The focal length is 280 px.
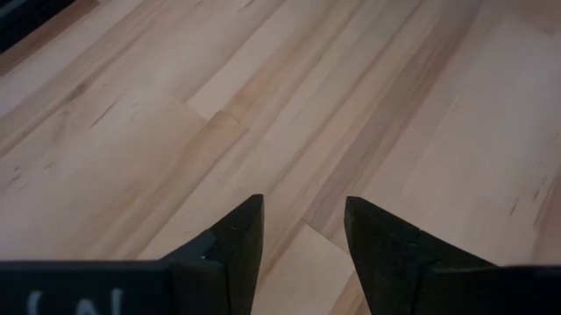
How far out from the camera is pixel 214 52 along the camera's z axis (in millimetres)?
221

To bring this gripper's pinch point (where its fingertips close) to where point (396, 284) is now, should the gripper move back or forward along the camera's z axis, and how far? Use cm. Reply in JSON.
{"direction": "back", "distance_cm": 4.0}

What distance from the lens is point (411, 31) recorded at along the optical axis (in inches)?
9.53

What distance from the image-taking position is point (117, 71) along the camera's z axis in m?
0.210

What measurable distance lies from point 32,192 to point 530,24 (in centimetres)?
41.7

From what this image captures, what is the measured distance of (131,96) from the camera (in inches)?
8.04

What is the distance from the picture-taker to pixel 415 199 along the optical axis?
0.195 m

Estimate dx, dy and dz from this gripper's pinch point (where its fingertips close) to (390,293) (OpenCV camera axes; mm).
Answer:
(18, 15, -37)

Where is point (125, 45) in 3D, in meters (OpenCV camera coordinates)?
(-0.121, -0.088, 0.217)

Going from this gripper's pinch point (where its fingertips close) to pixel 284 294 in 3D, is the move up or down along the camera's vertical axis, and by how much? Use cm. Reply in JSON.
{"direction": "down", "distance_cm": 6.2}

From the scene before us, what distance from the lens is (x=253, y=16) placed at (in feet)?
0.771

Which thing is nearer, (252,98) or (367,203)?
(367,203)

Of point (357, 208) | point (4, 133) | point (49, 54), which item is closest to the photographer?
point (357, 208)

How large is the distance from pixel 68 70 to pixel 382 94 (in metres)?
0.236

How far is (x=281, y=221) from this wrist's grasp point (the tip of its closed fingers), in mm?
78

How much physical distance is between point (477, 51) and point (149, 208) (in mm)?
288

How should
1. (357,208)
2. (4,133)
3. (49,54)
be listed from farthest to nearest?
1. (49,54)
2. (4,133)
3. (357,208)

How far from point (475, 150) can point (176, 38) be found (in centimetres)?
24.5

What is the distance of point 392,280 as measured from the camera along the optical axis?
71mm

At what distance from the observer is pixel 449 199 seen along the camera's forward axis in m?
0.197

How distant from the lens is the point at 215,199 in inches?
7.30

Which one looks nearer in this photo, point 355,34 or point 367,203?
point 367,203

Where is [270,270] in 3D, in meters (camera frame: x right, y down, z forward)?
(-0.007, 0.068, 0.174)

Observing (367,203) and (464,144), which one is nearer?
(367,203)

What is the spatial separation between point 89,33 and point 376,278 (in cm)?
26.0

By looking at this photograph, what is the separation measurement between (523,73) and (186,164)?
28.3 cm

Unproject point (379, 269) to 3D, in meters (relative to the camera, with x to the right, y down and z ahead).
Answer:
(0.027, 0.030, 0.078)
